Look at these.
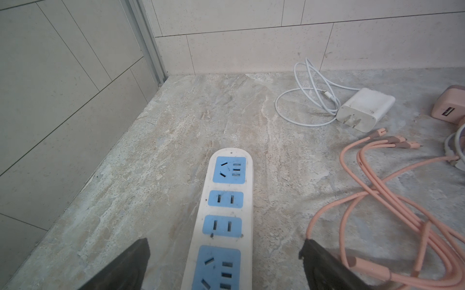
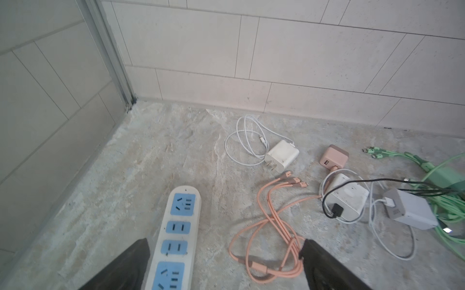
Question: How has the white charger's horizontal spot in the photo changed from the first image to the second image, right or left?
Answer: left

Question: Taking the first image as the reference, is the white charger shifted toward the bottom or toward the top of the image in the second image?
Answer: toward the bottom

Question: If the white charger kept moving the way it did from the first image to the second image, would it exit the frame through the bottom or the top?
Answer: the bottom

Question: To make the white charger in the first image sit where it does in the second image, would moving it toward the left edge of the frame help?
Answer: yes

